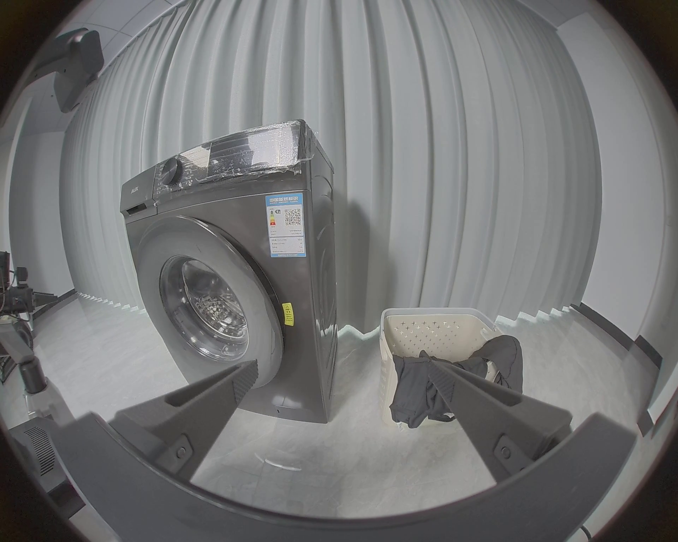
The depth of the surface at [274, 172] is 26.8 centimeters.
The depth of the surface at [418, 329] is 62.7 centimeters.
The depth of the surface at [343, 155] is 75.4 centimeters.
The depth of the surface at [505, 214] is 75.8 centimeters.
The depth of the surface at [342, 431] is 50.3 centimeters.
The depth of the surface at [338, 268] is 89.0 centimeters.
